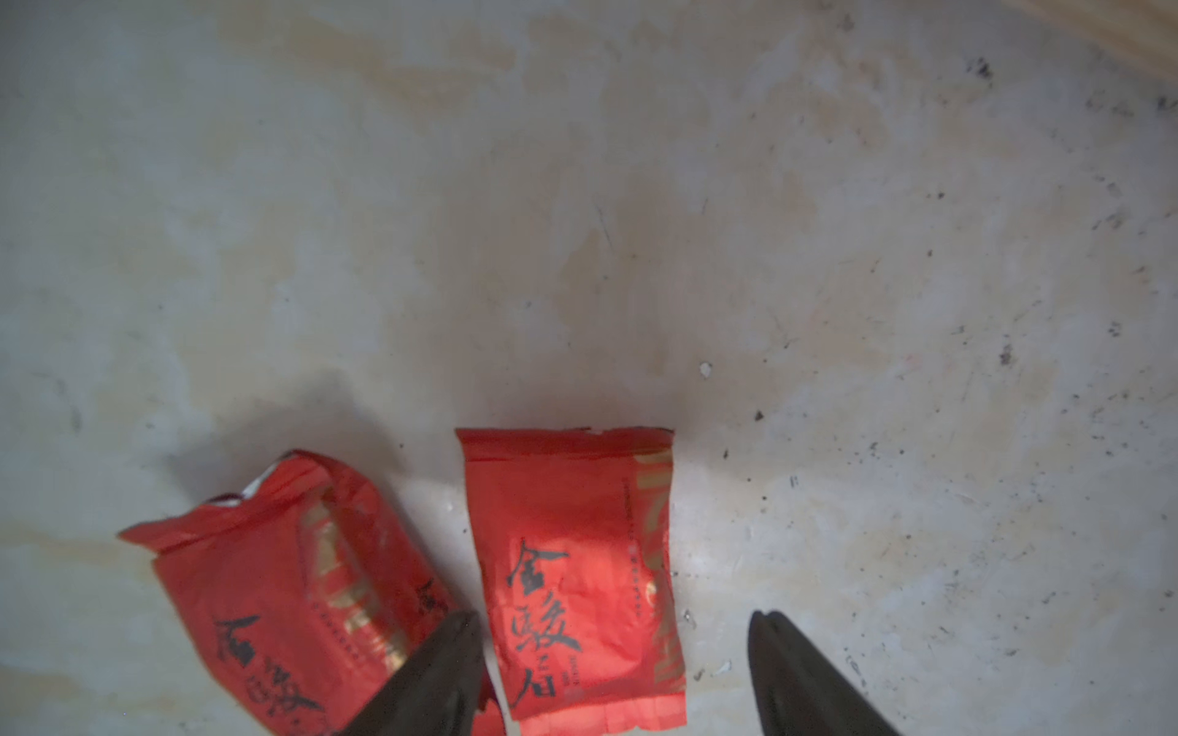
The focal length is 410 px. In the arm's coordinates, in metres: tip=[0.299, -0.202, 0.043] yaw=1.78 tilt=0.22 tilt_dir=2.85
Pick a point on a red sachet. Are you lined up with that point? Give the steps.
Red sachet: at (566, 494)
Where the gripper would land: (599, 586)
Error right in the image: about -0.008 m
Error up in the image: about 0.022 m
Image right, in the arm's axes = (cos(yaw), sin(yaw)) = (cos(1.78), sin(1.78)) = (-0.208, 0.978)
Image up, in the arm's axes = (-sin(yaw), cos(yaw)) = (-0.978, -0.208)
Move = error right * image right + error up * image up = -0.008 * (-0.208, 0.978) + 0.022 * (-0.978, -0.208) = (-0.020, -0.012) m
Goal = tip + move = (0.299, -0.202) + (-0.020, -0.012) = (0.279, -0.214) m
Length of the move = sqrt((-0.020)^2 + (-0.012)^2) = 0.023 m
Lined up (within 0.02 m)? 0.023 >= 0.02, so no
